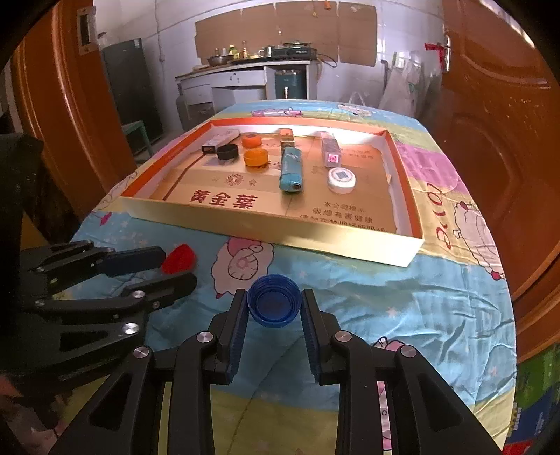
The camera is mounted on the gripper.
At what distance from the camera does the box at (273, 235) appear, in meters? Approximately 0.168 m.
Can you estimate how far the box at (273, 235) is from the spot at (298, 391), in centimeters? Roughly 11.3 cm in a straight line.
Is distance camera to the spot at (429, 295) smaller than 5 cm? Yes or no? No
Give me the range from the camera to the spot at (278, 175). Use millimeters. Around 234 mm.
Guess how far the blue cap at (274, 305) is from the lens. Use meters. It's about 0.118 m away.
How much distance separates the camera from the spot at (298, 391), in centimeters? Somewhere near 10.2 cm.
